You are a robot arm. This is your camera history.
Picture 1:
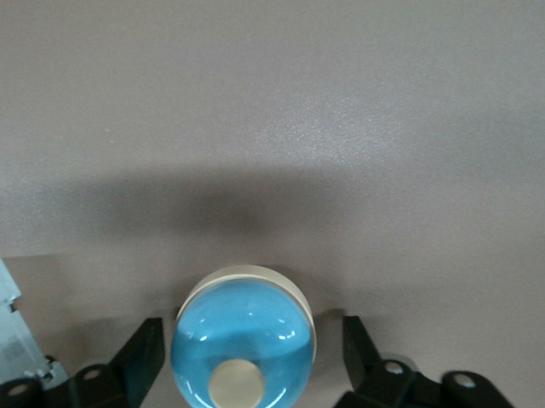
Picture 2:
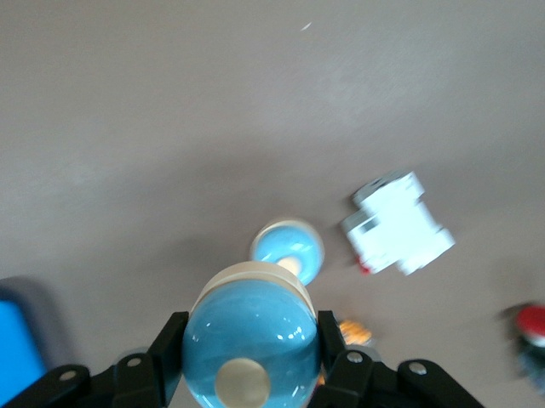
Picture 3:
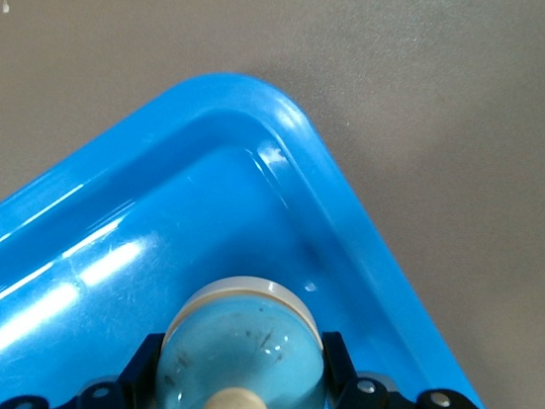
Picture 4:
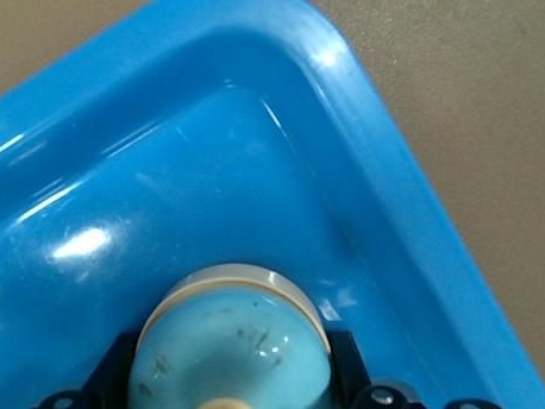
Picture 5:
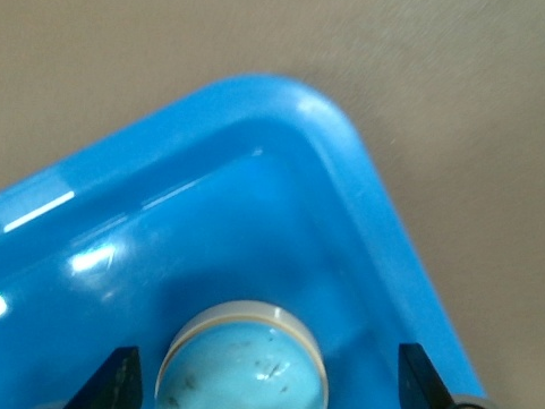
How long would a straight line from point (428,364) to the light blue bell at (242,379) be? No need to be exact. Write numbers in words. Fifty-six millimetres.
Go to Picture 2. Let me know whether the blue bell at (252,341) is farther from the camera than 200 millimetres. No.
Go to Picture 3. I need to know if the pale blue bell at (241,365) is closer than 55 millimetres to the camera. No.
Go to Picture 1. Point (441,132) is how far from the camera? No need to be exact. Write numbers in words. One hundred forty-four millimetres.
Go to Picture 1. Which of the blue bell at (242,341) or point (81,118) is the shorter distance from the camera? The blue bell at (242,341).
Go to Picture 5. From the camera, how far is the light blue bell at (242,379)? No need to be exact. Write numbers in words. One hundred thirty-five millimetres.
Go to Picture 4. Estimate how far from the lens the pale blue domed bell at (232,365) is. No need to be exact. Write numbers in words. One hundred sixteen millimetres.
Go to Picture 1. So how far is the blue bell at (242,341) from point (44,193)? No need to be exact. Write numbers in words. One hundred ten millimetres.
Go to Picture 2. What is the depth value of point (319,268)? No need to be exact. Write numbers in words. Three hundred fourteen millimetres.
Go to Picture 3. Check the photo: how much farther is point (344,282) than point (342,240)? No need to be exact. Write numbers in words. Twenty-six millimetres.
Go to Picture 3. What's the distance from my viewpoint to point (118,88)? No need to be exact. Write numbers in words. One hundred sixty-four millimetres.
